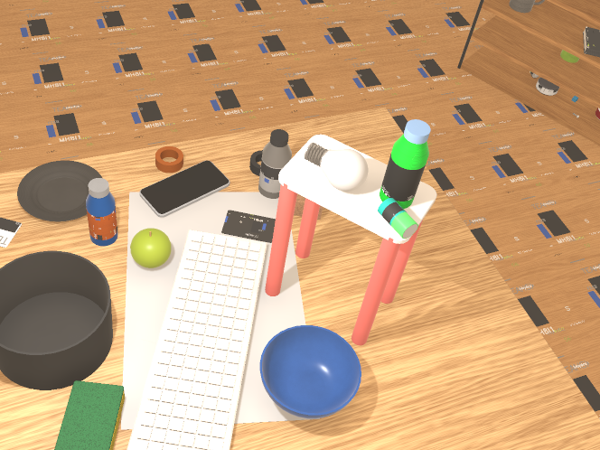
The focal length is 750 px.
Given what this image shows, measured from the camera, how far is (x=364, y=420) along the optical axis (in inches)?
41.22

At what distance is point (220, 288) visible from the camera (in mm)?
1143

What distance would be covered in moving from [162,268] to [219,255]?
9.1cm

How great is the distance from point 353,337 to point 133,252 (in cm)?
35.9

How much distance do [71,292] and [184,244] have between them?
0.620 feet

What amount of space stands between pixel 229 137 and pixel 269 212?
19.7cm

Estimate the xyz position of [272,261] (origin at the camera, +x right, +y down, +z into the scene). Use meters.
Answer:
(-0.041, 0.054, 1.107)

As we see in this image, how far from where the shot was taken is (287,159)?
4.089 ft

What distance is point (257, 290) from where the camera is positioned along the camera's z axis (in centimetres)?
115.4

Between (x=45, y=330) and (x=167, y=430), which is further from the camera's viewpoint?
(x=45, y=330)

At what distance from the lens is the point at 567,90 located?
2.724 meters

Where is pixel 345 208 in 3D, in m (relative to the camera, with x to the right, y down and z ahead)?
(0.059, -0.022, 0.967)

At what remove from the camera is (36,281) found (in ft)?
3.568

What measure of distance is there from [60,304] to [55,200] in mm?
211

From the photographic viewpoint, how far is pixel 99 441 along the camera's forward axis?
94.7cm

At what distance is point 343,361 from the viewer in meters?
1.072

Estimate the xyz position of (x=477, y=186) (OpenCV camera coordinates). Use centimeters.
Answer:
(60.0, -13.0, 253.5)

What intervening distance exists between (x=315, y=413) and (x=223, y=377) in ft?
0.481

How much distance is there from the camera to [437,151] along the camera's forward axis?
2629mm
